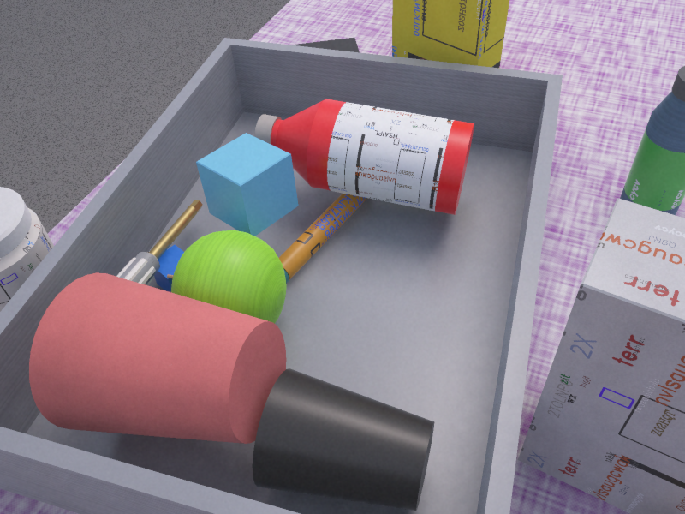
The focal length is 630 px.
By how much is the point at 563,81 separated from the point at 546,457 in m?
0.419

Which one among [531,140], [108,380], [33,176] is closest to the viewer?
[108,380]

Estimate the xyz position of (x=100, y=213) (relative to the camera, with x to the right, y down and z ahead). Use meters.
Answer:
(-0.165, -0.030, 0.430)

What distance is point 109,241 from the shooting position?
44.6 cm

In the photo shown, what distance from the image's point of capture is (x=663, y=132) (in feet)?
1.453

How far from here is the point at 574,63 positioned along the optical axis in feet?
2.158

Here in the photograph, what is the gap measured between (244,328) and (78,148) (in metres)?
1.987

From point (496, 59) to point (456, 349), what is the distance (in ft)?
0.898

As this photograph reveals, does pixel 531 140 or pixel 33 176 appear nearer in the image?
pixel 531 140

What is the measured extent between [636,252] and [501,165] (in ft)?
0.974

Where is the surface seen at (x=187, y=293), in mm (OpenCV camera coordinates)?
(-94, 22, 385)

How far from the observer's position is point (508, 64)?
0.663m

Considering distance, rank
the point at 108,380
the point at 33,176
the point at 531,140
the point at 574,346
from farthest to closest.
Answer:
1. the point at 33,176
2. the point at 531,140
3. the point at 108,380
4. the point at 574,346

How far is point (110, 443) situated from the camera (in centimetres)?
39.0

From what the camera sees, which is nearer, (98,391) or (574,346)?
(574,346)

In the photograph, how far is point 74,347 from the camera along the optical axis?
32.4cm

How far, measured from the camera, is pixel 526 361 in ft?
1.088

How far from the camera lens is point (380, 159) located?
45.3cm

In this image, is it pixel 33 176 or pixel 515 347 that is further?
pixel 33 176

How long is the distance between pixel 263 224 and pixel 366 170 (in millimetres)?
86

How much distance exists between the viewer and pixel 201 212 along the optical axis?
1.731ft

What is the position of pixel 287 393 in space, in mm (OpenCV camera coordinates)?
(-29, 72, 334)

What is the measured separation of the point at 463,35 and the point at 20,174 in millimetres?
1867
